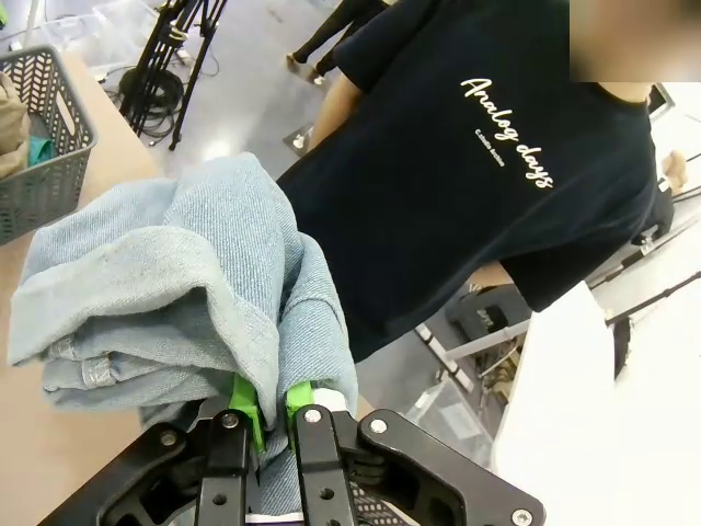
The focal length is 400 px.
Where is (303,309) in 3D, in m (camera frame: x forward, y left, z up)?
(0.138, 0.016, -0.013)

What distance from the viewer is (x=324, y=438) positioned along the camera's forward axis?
9.2 cm

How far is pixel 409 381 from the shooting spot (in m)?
1.867

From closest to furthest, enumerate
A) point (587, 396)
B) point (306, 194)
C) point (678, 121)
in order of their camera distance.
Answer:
point (306, 194), point (587, 396), point (678, 121)

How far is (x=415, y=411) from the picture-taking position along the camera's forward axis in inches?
66.05

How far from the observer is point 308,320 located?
0.438 feet

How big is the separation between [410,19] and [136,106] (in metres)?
1.603

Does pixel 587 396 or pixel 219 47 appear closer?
pixel 587 396

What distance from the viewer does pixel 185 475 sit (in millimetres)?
87

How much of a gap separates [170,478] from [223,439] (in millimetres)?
18

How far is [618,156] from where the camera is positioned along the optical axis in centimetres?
37.9

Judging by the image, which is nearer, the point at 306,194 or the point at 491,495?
the point at 491,495

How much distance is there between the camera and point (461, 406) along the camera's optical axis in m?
1.792

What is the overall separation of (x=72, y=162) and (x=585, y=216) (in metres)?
0.604

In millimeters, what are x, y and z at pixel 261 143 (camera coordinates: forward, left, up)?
(2042, 478, 692)

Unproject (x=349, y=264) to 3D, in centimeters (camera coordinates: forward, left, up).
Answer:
(59.6, 0.0, 1.0)

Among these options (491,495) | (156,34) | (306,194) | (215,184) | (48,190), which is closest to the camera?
(491,495)

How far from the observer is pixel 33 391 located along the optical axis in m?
0.316

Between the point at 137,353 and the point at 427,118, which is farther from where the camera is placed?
the point at 427,118

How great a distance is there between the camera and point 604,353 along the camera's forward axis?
1.347 m

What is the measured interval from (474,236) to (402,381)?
1.469 meters

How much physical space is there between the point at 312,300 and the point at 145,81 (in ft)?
5.885

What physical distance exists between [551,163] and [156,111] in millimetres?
1892
